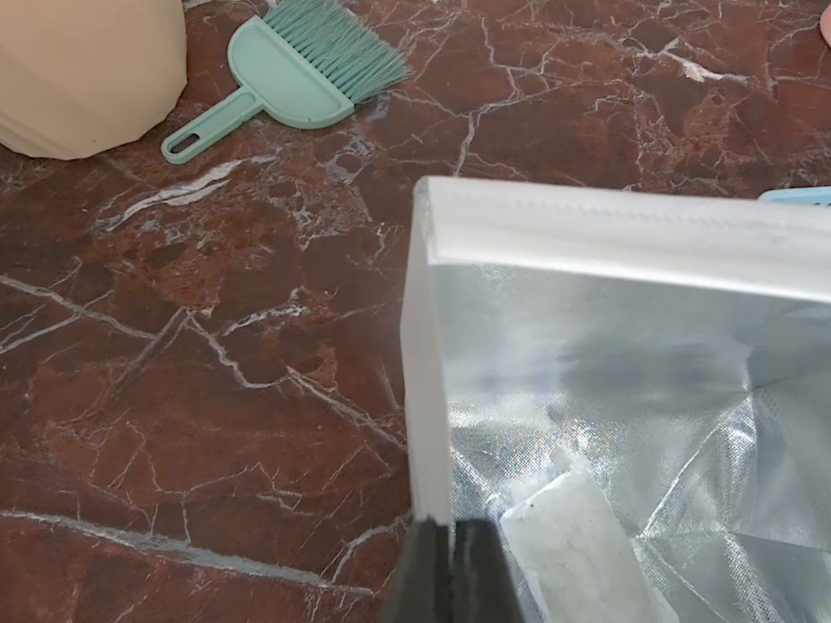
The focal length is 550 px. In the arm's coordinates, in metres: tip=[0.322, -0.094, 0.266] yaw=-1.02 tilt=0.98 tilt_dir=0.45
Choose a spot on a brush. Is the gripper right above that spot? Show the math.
Brush: at (312, 63)
Going straight down, the gripper lands at: (390, 560)
Error right in the image ≈ -0.083 m
Error up in the image ≈ 0.339 m
Image right, in the arm's axes = (cos(yaw), sin(yaw)) = (cos(-1.02), sin(-1.02)) = (0.523, -0.852)
Image up, in the arm's axes = (-sin(yaw), cos(yaw)) = (0.852, 0.523)
Move = error right * image right + error up * image up = -0.083 * (0.523, -0.852) + 0.339 * (0.852, 0.523) = (0.245, 0.248) m
Goal = tip + move = (0.322, -0.094) + (0.245, 0.248) = (0.567, 0.154) m
Distance to move = sqrt(0.245^2 + 0.248^2) = 0.349 m
Lined up (within 0.02 m)? 0.349 >= 0.02, so no
